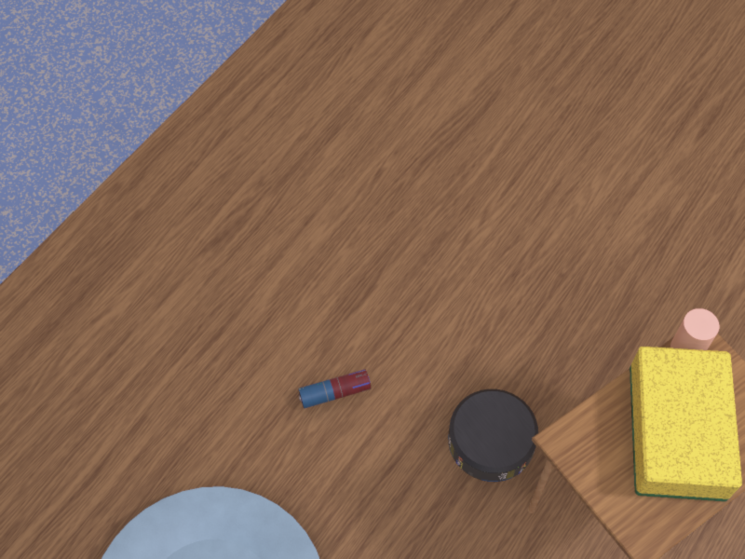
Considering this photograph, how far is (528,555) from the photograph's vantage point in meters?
1.001

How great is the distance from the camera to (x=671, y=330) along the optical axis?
1.109 m

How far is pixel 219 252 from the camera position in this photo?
1.160m

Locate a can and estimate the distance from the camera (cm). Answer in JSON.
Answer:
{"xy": [493, 435], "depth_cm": 102.1}

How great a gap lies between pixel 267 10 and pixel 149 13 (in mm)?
263

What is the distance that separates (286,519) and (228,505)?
57 mm

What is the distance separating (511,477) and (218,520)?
28.1cm

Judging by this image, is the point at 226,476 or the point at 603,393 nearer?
the point at 603,393

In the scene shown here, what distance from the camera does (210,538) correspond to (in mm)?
1009

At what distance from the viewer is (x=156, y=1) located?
2408 millimetres

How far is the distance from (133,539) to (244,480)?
11.6 cm

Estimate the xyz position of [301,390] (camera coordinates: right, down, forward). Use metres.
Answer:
(-0.070, 0.110, 1.061)

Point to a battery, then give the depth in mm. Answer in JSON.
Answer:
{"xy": [334, 388], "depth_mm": 1061}

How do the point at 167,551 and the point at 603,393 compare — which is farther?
the point at 167,551

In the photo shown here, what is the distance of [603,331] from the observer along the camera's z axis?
3.639ft

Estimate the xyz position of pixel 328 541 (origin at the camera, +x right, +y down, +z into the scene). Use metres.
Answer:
(-0.042, 0.246, 1.010)

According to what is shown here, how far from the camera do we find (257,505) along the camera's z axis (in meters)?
1.011

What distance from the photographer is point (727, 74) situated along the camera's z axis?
1.265m

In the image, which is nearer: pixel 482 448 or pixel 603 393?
pixel 603 393
